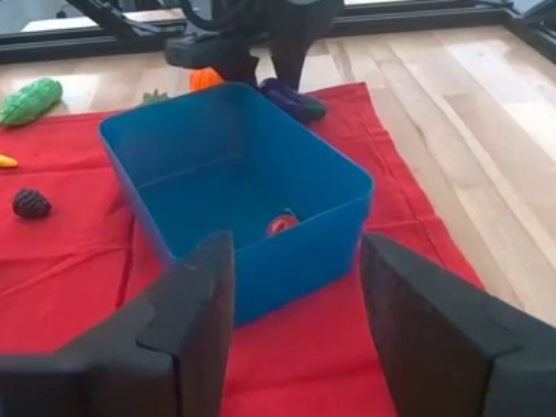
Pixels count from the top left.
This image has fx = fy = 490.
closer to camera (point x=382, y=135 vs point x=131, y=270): point x=131, y=270
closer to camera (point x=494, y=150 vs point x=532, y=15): point x=494, y=150
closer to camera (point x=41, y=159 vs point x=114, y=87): point x=41, y=159
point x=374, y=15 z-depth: 27in
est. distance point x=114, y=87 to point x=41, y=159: 6in
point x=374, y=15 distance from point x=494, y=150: 13in
